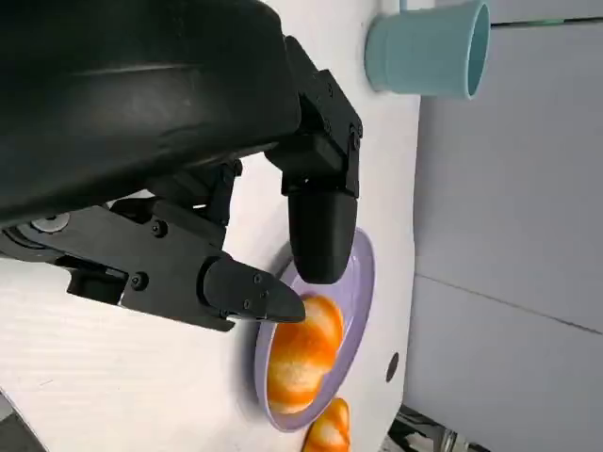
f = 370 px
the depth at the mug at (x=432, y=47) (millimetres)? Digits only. 280
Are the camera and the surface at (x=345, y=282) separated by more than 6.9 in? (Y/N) Y
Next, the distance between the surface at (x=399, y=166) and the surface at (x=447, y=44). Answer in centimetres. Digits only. 19.3
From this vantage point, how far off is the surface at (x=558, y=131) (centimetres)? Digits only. 40.4
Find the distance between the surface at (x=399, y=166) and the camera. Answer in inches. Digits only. 17.9
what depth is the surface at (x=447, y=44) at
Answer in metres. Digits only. 0.273
